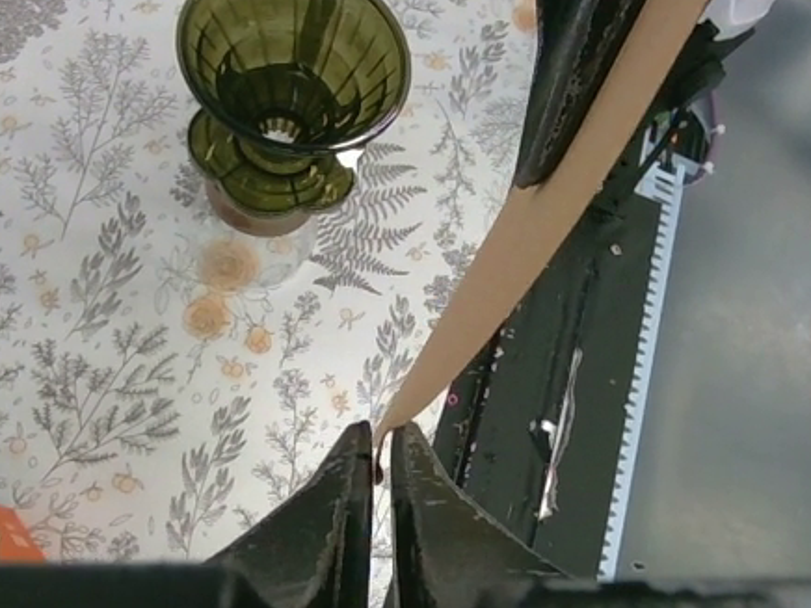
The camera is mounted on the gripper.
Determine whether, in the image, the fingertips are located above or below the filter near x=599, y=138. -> below
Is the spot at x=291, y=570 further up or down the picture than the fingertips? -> down
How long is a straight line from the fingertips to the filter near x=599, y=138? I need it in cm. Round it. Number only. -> 7
